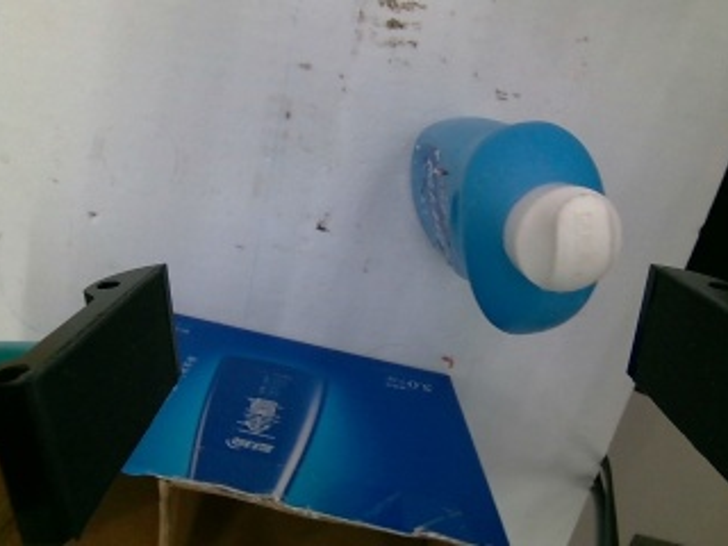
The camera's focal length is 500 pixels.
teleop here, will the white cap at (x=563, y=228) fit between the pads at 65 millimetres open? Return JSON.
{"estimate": true}
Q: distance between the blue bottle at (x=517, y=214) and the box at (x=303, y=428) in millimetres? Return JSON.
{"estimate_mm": 164}
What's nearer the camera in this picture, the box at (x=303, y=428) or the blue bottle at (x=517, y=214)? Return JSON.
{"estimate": "blue bottle"}
